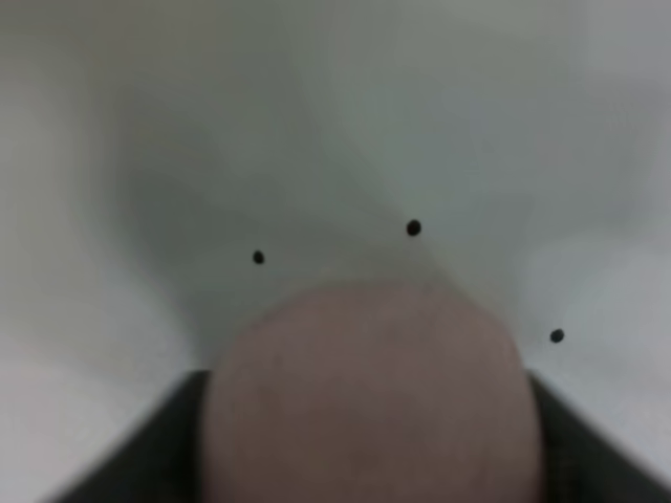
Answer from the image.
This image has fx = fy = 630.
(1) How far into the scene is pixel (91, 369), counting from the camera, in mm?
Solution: Roughly 125 mm from the viewpoint.
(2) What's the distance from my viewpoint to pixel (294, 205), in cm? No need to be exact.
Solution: The depth is 12 cm.
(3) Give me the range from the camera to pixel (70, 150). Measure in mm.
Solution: 113 mm or so.
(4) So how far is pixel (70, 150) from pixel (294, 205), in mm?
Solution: About 41 mm.
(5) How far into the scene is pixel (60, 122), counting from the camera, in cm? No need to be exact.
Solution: Around 11 cm.
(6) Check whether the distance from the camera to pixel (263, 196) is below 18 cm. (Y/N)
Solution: Y
